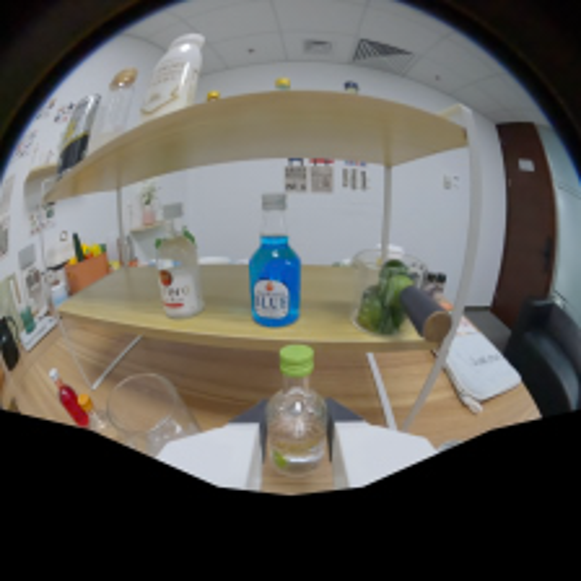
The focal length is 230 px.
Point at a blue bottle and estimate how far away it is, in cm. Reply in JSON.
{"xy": [273, 278], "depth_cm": 15.7}
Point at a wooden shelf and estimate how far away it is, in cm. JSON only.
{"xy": [221, 322], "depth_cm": 17.9}
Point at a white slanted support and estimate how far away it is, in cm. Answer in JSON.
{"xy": [434, 377], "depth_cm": 16.2}
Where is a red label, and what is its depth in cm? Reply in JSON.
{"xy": [177, 273], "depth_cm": 16.5}
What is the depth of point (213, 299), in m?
0.221
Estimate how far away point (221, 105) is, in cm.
9.5
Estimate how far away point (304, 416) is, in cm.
9.8
